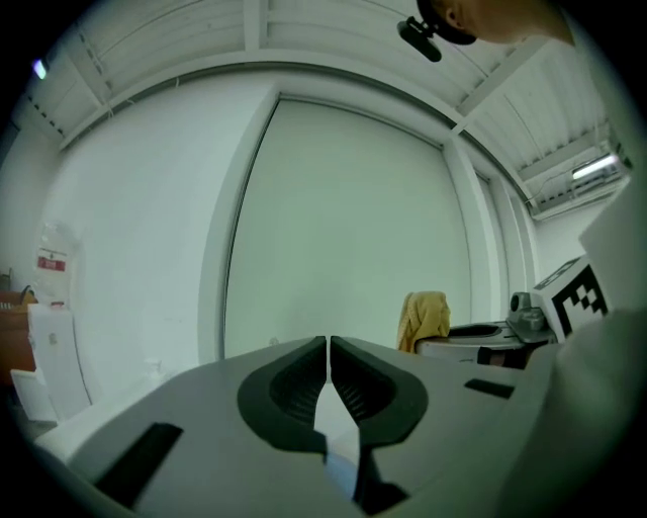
How far is the cloth at pixel x=426, y=318 from the surface at x=380, y=337?
Approximately 650 mm
How far is the surface at x=353, y=185 from the surface at x=288, y=149?
Approximately 430 mm
How far is the surface at x=234, y=158 from the surface at x=243, y=287?
Approximately 555 mm
How far is the surface at x=239, y=338 from the surface at x=440, y=221?
Approximately 1361 mm
Find the depth of the cloth at pixel x=426, y=318.
Approximately 136 mm
How much larger is the depth of the surface at x=353, y=185 than that of the surface at x=234, y=158?
Approximately 271 mm
